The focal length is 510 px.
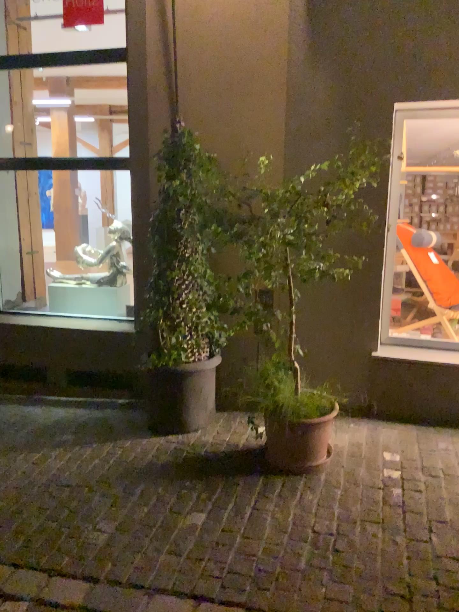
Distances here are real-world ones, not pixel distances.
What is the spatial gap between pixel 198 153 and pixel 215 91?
651mm

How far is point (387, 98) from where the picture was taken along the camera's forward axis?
11.4 ft

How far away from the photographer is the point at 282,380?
2.97 m

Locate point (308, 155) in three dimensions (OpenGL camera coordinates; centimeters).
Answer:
(57, 103, -365)

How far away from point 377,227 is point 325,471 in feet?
5.44

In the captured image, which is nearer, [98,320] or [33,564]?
[33,564]

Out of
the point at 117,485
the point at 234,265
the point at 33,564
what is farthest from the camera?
the point at 234,265

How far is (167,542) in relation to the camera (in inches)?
96.3

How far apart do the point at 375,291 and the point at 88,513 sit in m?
2.39

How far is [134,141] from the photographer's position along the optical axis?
4051 millimetres

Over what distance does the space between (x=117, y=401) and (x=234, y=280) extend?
1701mm

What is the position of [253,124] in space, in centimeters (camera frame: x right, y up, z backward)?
(18, 129, -376)

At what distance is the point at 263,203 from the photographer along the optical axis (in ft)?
8.46

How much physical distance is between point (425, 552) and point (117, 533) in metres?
1.47

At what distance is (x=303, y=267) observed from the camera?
249 cm

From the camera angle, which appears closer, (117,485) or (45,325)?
(117,485)

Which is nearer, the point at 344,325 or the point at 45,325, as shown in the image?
the point at 344,325

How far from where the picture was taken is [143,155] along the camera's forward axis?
13.2ft

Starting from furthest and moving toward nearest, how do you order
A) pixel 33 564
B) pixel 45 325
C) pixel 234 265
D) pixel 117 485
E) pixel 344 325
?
pixel 45 325, pixel 344 325, pixel 234 265, pixel 117 485, pixel 33 564

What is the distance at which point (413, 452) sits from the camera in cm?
322

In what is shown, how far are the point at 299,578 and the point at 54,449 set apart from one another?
1.92 metres

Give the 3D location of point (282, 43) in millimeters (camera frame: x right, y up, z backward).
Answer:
(381, 1821, -3619)

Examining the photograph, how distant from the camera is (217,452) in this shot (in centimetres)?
314
